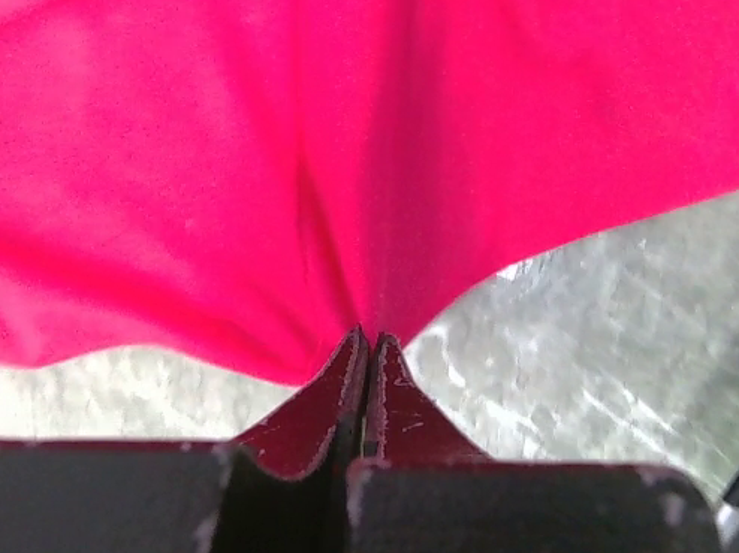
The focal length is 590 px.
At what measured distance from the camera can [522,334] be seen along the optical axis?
0.184 m

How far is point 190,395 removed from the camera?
0.681 feet

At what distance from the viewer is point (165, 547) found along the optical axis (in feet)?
0.101

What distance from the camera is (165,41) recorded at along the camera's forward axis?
0.527ft

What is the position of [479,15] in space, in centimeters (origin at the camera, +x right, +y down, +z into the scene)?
(2.9, -6.8, 15.0)

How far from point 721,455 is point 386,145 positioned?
0.516 feet

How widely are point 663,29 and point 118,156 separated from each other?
15.3cm

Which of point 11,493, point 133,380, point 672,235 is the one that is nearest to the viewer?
point 11,493

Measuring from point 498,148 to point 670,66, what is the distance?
0.159 feet

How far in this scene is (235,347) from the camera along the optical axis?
189 mm

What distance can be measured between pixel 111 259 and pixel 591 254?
0.146 metres

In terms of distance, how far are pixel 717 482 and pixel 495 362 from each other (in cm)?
9.6

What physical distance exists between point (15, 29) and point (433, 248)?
0.426 feet

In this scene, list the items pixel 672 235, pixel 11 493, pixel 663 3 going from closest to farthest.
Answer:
1. pixel 11 493
2. pixel 663 3
3. pixel 672 235

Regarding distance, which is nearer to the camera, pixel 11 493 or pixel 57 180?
pixel 11 493

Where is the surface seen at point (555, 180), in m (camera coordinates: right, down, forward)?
(0.052, -0.027, 0.162)

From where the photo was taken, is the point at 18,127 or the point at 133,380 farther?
the point at 133,380

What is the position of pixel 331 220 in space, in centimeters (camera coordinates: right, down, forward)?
(-1.1, -1.7, 17.4)

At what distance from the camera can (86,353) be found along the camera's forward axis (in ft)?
0.658

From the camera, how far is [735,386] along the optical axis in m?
0.184

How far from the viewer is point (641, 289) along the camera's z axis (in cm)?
17.3

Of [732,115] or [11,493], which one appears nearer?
[11,493]

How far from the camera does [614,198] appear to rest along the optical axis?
0.162 m
